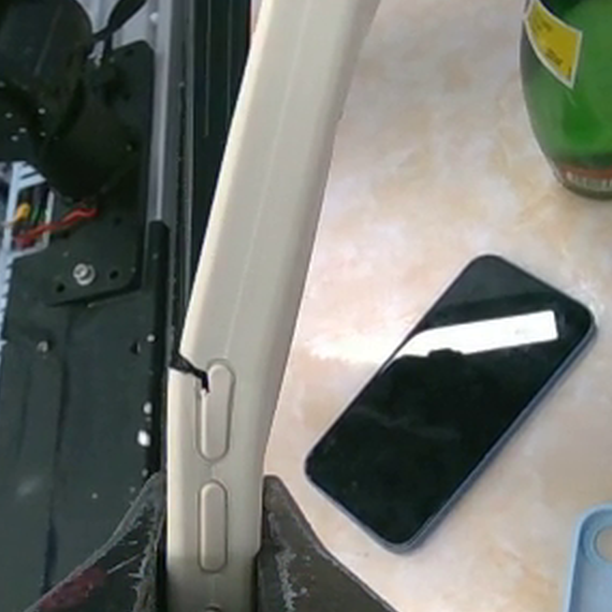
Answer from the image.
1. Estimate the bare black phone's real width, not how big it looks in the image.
Approximately 7.0 centimetres
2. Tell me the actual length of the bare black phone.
Approximately 14.4 centimetres
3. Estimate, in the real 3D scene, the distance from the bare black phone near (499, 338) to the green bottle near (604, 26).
Approximately 14.4 centimetres
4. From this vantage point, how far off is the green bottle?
Approximately 31.6 centimetres
